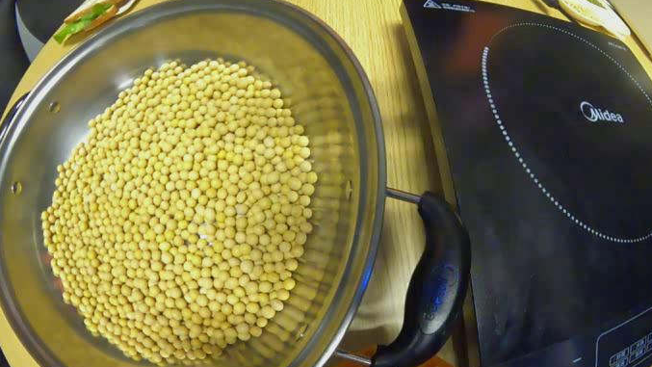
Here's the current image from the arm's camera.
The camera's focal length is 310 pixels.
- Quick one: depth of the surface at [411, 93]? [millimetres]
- approximately 195 millimetres
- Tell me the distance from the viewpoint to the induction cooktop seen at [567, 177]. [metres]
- approximately 0.125 metres
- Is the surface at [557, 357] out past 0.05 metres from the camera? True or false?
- true
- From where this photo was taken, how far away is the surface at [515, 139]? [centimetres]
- approximately 13.5 centimetres
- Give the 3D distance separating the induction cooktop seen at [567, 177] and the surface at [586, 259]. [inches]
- approximately 2.0 inches
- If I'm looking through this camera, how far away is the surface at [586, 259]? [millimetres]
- approximately 107 millimetres
